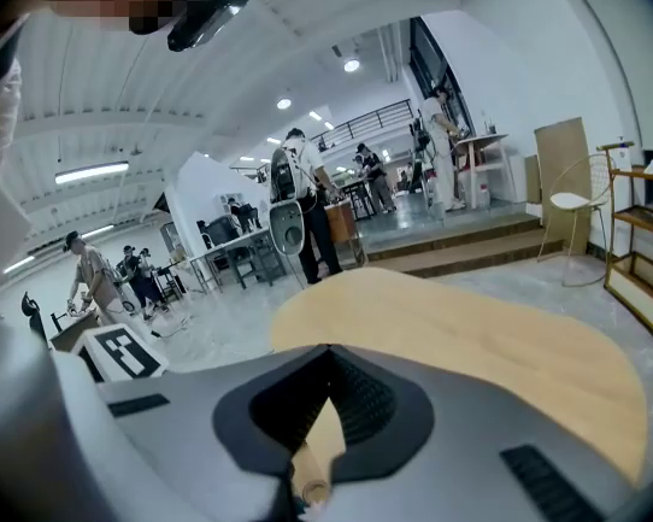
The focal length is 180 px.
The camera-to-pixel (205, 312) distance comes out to 2.30 metres.
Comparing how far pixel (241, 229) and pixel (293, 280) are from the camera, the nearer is pixel (293, 280).
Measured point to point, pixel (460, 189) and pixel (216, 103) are 3.87 metres apart.
